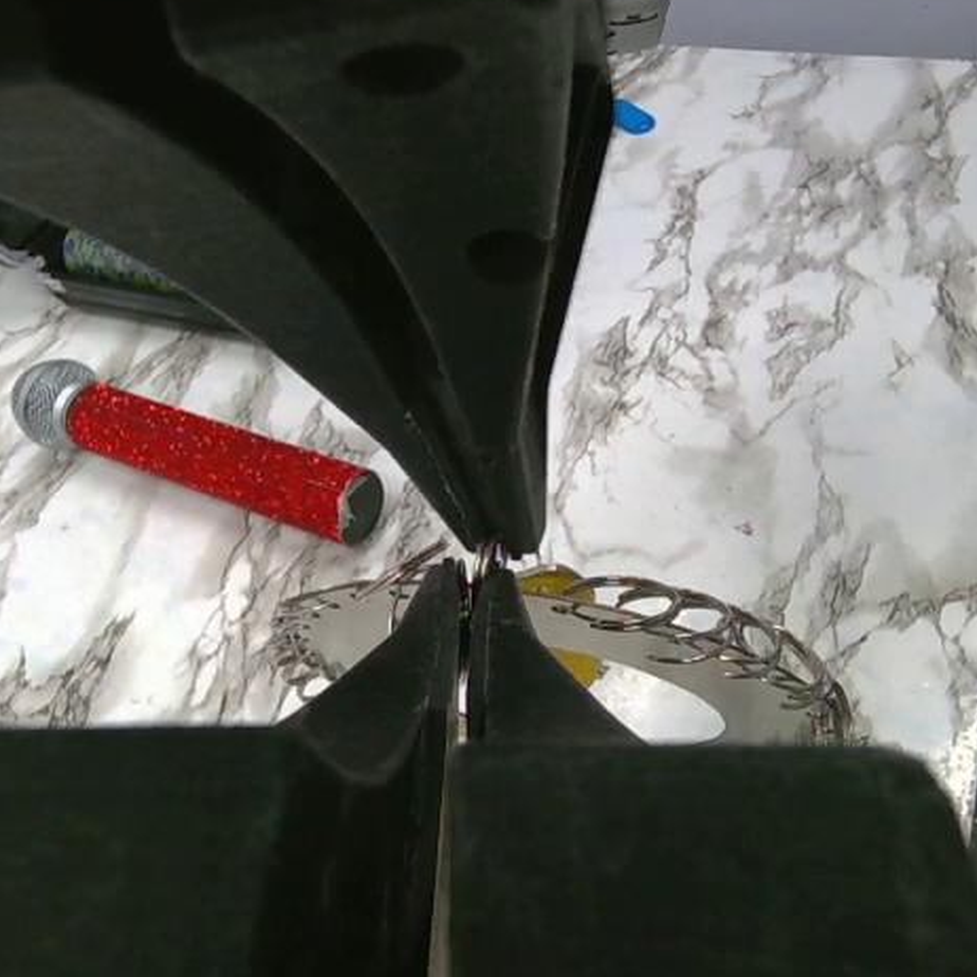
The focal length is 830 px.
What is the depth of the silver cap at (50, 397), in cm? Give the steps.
Physical span ≈ 4.9 cm
Endpoints: (36, 443), (62, 361)
Span in the image = √((62 − 36)² + (443 − 361)²) = 86 px
Depth = focal length × physical span / span in the image = 830 × 4.9 / 86 = 47.3 cm
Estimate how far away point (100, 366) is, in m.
0.53
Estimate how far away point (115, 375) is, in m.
0.52
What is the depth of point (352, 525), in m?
0.40
